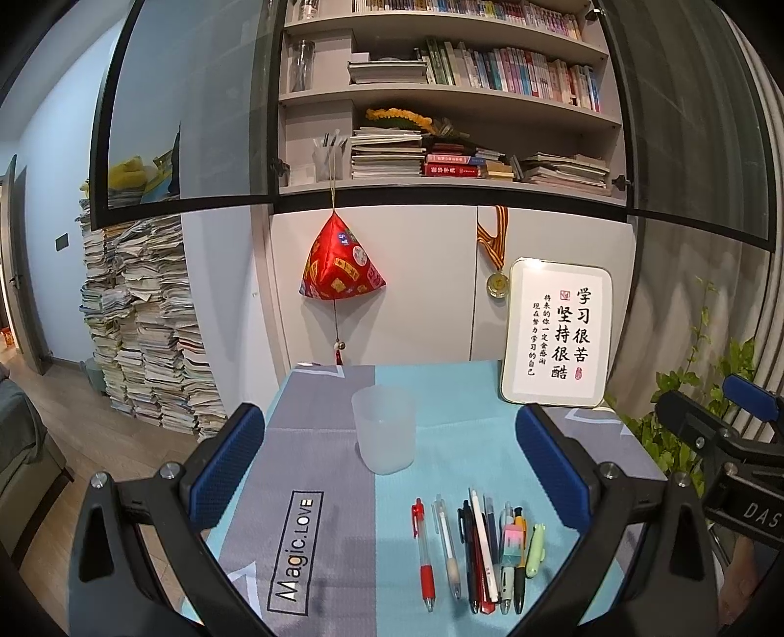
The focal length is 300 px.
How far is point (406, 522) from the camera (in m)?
0.273
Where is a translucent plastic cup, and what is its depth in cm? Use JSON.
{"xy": [385, 429], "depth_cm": 31.1}
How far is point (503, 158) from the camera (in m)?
0.803
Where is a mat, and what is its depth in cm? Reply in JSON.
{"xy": [293, 490], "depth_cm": 30.9}
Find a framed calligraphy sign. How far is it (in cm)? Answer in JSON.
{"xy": [559, 337], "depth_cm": 44.5}
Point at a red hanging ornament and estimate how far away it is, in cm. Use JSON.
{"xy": [340, 270], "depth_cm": 60.0}
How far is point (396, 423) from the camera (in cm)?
31.2
